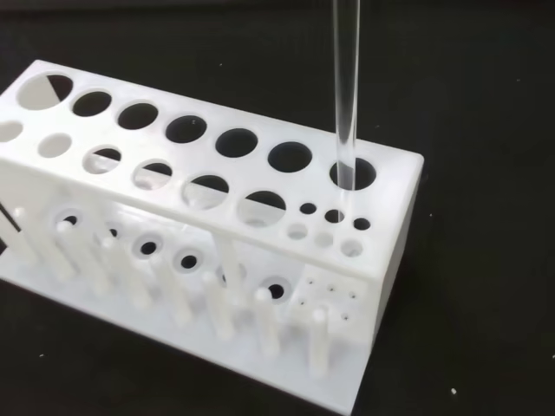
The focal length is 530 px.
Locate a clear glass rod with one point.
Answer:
(345, 87)

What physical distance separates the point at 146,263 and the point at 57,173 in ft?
0.283

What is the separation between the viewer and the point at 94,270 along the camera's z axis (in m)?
0.292

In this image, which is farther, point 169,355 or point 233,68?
point 233,68

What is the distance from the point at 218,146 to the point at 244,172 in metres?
0.026

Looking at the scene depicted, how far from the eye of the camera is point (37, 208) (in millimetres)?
337

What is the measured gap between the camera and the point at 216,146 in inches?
10.33

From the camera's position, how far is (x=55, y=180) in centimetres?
25.8

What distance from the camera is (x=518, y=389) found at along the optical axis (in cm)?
26.9

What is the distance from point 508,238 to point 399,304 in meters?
0.081

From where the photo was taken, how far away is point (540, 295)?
29.7 cm

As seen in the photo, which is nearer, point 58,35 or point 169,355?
point 169,355

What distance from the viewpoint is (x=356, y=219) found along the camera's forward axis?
0.231m

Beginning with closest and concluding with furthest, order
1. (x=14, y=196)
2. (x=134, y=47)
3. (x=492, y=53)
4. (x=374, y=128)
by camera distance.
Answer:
(x=14, y=196)
(x=374, y=128)
(x=492, y=53)
(x=134, y=47)

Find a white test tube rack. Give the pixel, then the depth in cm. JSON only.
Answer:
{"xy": [217, 225], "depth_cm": 23.1}

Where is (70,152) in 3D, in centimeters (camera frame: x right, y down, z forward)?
(-10.3, -2.8, 26.3)

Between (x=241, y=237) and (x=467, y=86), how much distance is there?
0.823ft

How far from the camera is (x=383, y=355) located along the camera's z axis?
283 millimetres

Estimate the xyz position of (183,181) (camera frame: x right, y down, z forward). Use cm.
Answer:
(-4.5, -1.3, 24.7)
